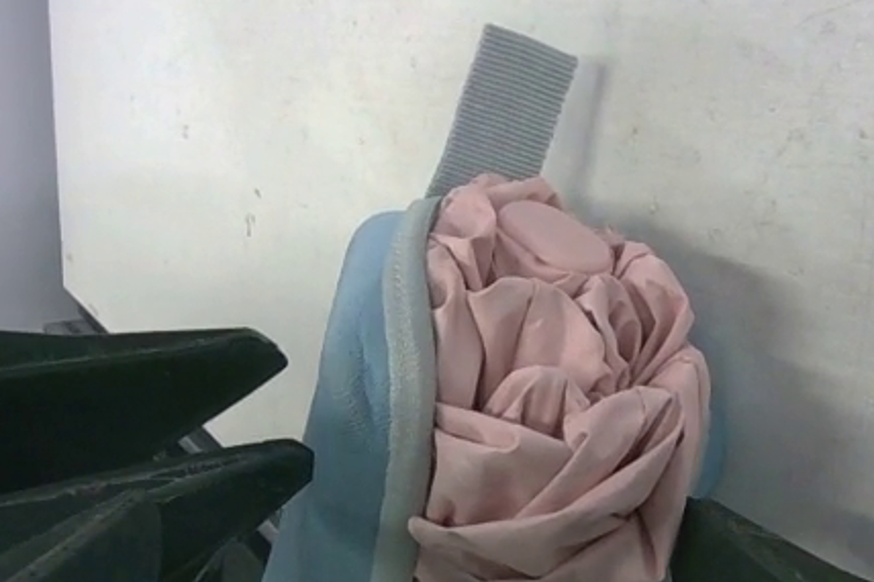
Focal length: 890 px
> Can you see if the pink fabric at (x=574, y=378) is left of the fingertips?
Options: No | Yes
No
> Can you see if the grey woven strap at (x=519, y=76) is left of the fingertips?
Options: Yes | No
No
> What forward distance along the gripper's axis separates the fingertips from the pink fabric at (x=574, y=378) in cm? A rough figure will do.
1 centimeter.
